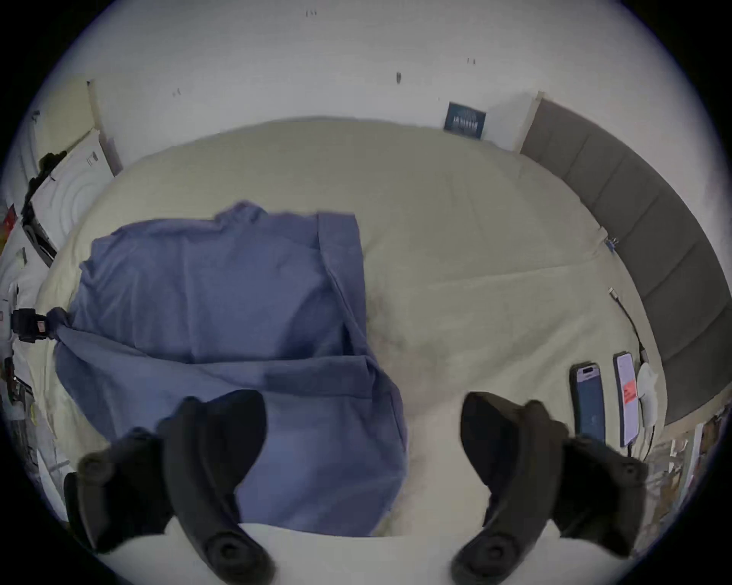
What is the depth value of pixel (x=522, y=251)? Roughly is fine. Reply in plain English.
I'd say 27 cm.

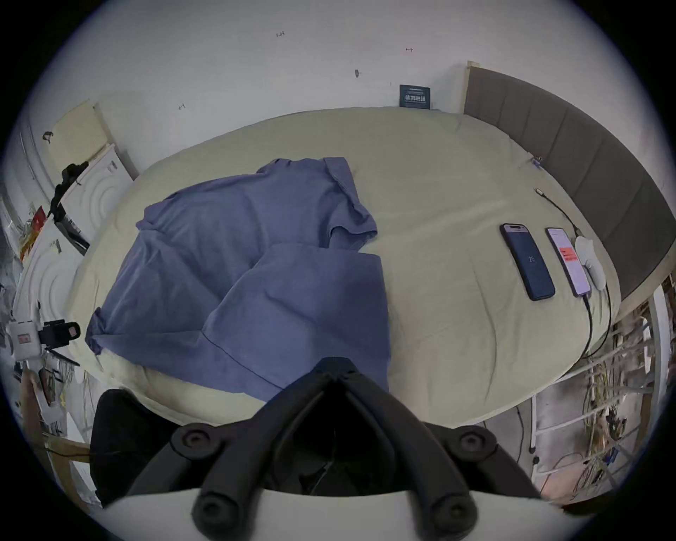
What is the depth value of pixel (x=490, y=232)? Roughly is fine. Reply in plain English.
I'd say 28 cm.

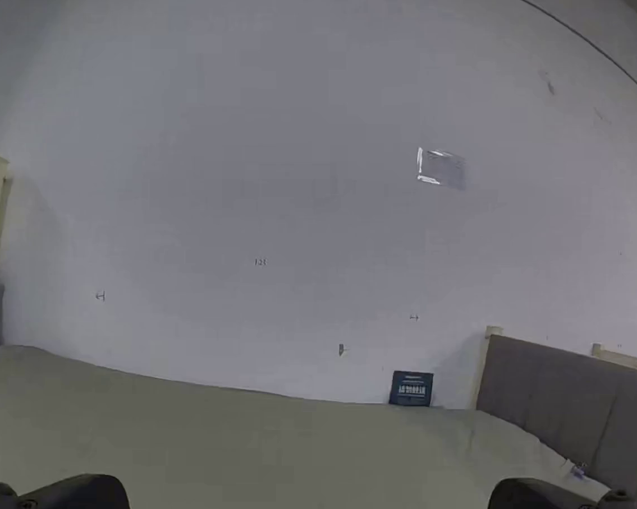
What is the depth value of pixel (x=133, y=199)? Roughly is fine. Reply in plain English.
I'd say 115 cm.

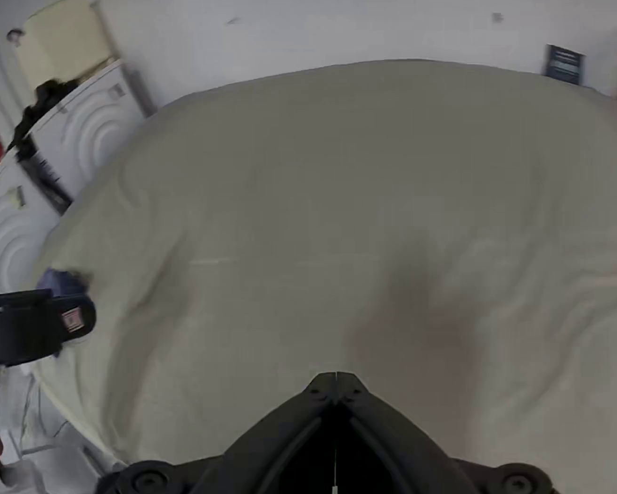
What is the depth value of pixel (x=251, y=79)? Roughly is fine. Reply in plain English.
I'd say 98 cm.

